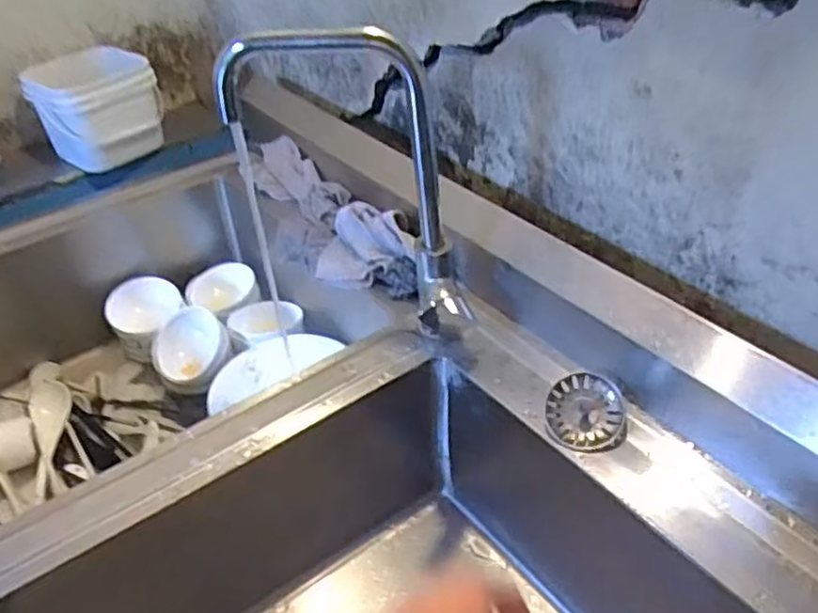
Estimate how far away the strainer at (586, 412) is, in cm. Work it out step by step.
Endpoints: (544, 413), (626, 413)
Actual size: about 8.2 cm
Size in the image = 626 - 544 = 82 px
Focal length: about 710 px
Depth = focal length * actual size / size in the image = 710 * 8.2 / 82 = 71.0 cm
